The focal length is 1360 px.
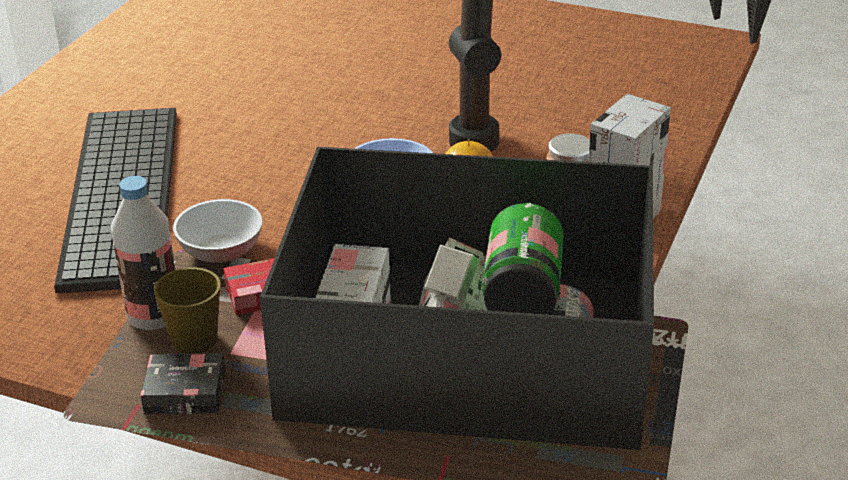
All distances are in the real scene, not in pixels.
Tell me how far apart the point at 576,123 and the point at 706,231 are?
115.0 centimetres

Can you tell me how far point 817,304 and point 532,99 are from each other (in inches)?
42.41

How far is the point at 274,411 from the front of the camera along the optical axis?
148.3 cm

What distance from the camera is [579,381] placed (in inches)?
55.18

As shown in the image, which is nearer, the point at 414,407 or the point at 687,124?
the point at 414,407

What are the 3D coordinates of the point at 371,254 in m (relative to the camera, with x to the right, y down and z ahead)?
(-0.061, 0.017, 1.575)

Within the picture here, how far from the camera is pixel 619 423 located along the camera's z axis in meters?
1.427

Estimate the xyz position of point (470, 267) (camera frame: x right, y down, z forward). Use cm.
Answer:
(5.2, 3.1, 151.0)

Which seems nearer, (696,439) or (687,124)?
(687,124)

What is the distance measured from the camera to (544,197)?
5.348 feet

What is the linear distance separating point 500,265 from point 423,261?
252 mm

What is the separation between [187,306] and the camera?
153.2cm

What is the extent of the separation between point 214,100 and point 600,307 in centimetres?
75.2

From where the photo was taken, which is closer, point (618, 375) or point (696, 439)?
point (618, 375)

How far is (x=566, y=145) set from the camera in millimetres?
1767

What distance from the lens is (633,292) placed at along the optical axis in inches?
65.59

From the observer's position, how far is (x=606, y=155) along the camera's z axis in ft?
5.586
